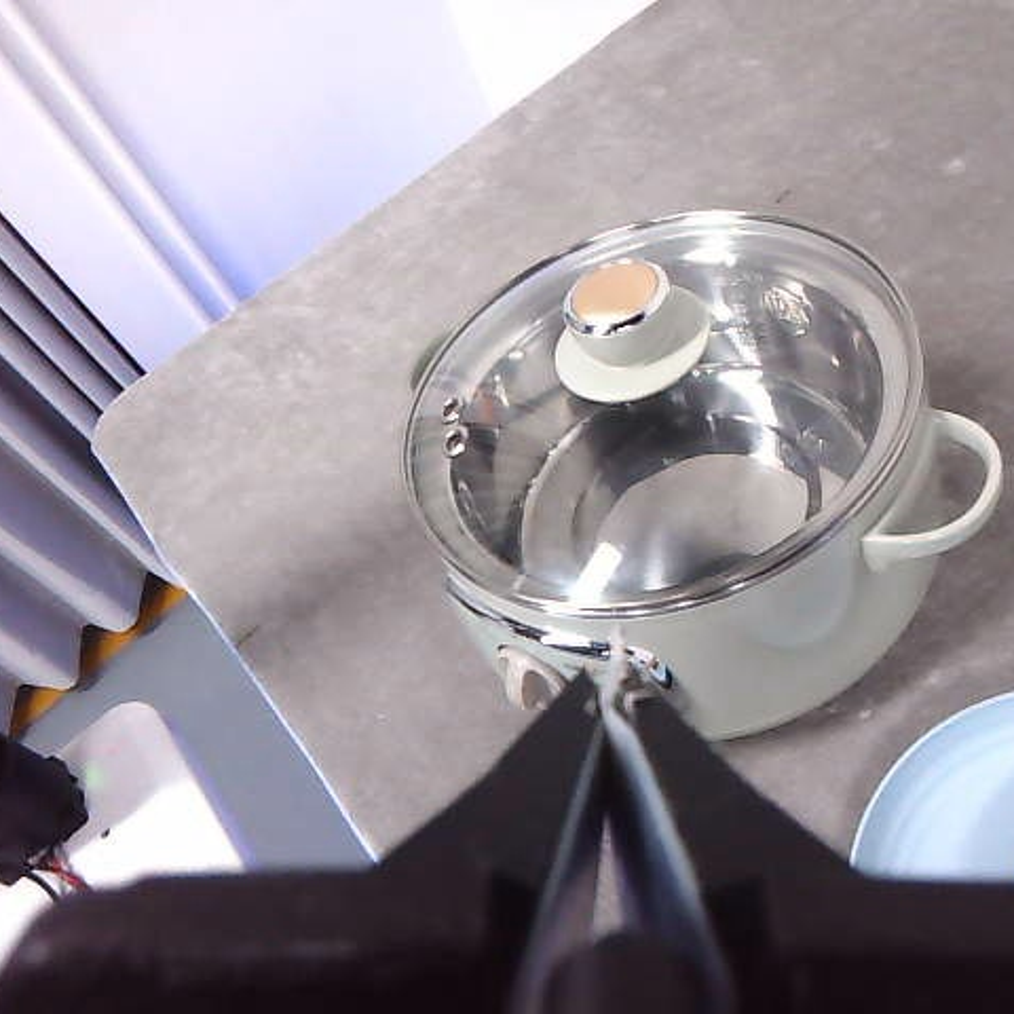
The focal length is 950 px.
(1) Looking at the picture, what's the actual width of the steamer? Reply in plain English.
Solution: 22.8 cm, roughly.
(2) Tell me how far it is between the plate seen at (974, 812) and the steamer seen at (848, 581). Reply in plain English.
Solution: Estimated: 11.7 cm.
